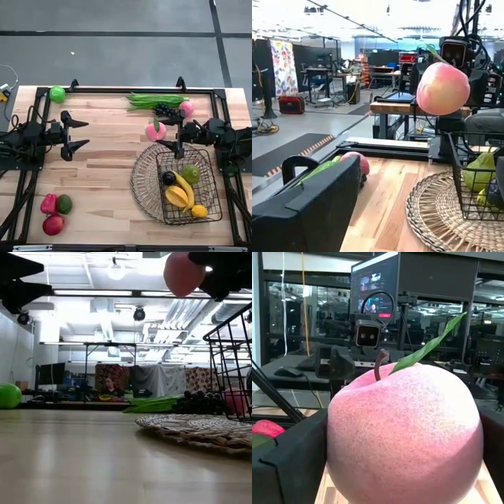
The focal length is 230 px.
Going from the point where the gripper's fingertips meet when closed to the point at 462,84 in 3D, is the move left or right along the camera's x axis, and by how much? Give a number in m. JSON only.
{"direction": "right", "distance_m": 0.102}

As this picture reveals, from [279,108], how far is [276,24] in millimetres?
1969

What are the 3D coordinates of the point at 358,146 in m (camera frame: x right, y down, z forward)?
(-0.065, 0.073, 0.818)

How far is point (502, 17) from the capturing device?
4375mm

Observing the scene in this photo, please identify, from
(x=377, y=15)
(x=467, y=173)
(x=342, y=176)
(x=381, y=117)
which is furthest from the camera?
(x=377, y=15)

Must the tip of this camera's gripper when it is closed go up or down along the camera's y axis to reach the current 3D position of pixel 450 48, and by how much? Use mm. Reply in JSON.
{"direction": "up", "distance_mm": 185}

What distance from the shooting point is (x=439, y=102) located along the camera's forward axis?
337 mm

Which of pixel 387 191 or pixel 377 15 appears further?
pixel 377 15

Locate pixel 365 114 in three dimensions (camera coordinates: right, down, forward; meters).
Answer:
(-0.242, -0.245, 4.924)

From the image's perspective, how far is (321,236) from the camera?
2.82 inches

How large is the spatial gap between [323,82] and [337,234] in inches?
239.35

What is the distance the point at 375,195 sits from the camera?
53.6 centimetres

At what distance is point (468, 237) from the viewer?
0.380 metres

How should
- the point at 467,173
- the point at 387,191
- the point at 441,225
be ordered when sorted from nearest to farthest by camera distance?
the point at 441,225, the point at 467,173, the point at 387,191

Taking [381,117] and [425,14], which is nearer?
[381,117]

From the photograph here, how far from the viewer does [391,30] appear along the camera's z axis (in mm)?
5155

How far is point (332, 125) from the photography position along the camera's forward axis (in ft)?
13.812

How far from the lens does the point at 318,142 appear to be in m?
3.392

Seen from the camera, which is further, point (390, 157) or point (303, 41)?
point (303, 41)

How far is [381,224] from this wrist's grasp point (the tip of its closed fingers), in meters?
0.374

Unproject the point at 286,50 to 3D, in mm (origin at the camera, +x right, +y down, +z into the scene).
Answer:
(-2055, -1721, 5544)

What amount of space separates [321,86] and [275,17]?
1784mm

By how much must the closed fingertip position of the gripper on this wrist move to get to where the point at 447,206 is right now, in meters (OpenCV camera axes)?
(0.122, 0.154, 0.365)

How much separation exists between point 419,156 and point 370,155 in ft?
0.534

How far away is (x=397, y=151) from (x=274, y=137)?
3.370m

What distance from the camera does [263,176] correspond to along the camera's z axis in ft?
8.140

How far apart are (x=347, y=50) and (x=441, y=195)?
546.4 cm
